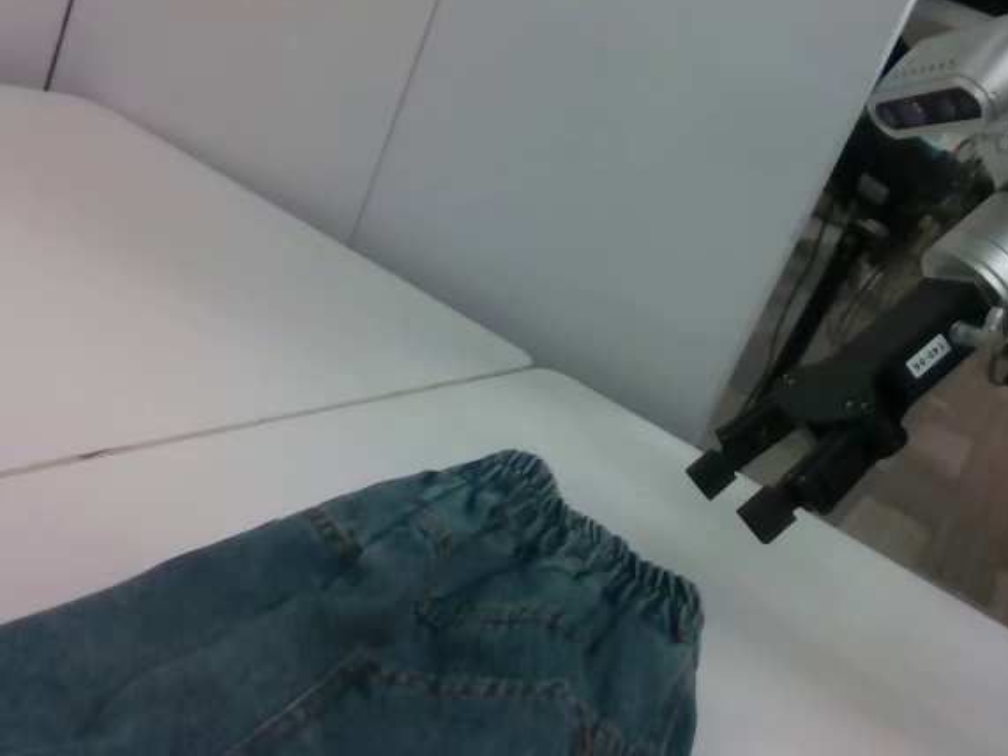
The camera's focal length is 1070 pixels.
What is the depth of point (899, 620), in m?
0.68
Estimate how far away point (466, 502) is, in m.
0.51
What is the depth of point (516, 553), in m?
0.50
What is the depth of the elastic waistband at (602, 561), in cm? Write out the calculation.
True size ≈ 14.1 cm
Edge pixels: (481, 460), (696, 639)
Size in the image = √((696 − 481)² + (639 − 460)²) = 280 px
Depth = focal length × true size ÷ size in the image = 1070 × 14.1 ÷ 280 = 53.9 cm
